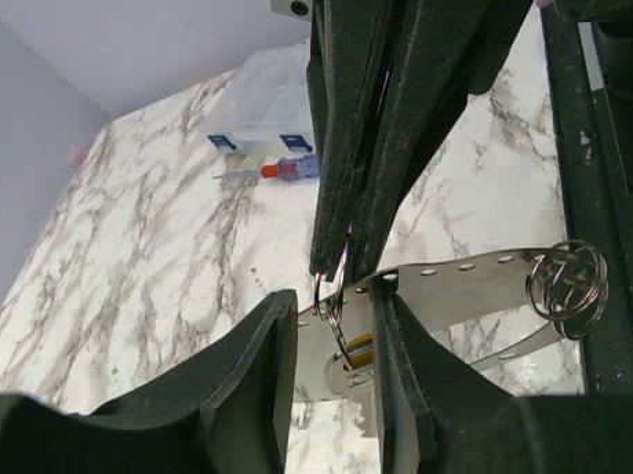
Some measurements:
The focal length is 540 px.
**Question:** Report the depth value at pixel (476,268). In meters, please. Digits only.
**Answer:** 0.150

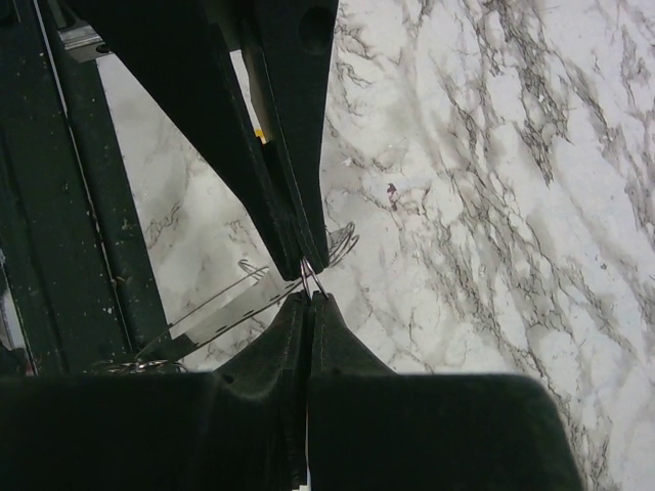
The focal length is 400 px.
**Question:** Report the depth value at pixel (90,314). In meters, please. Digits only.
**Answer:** 0.292

